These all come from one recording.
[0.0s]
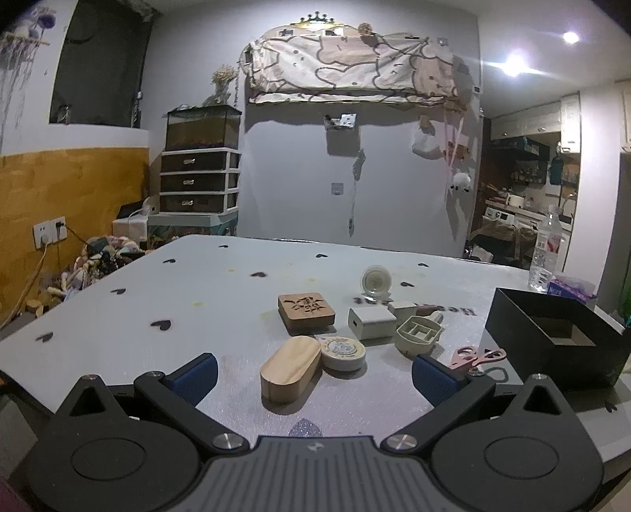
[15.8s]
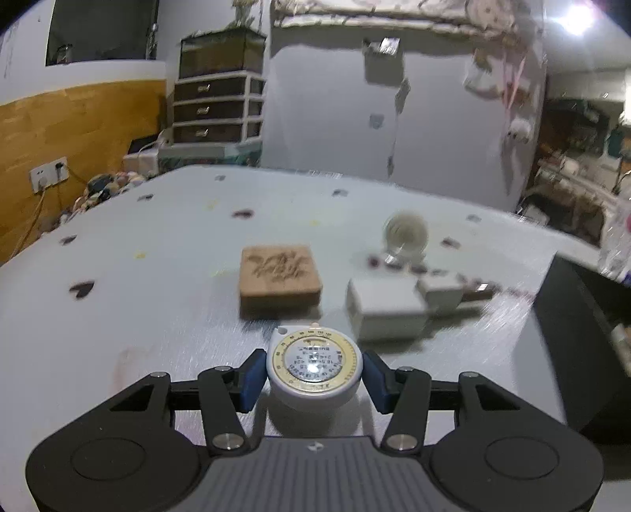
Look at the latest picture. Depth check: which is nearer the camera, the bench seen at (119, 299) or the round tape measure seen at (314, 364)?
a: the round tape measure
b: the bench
a: the round tape measure
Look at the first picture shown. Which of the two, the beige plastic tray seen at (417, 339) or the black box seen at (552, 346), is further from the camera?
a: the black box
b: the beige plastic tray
b: the beige plastic tray
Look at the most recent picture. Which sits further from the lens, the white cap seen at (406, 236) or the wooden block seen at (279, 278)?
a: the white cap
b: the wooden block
a: the white cap
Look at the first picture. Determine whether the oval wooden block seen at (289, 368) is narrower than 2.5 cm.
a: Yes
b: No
b: No
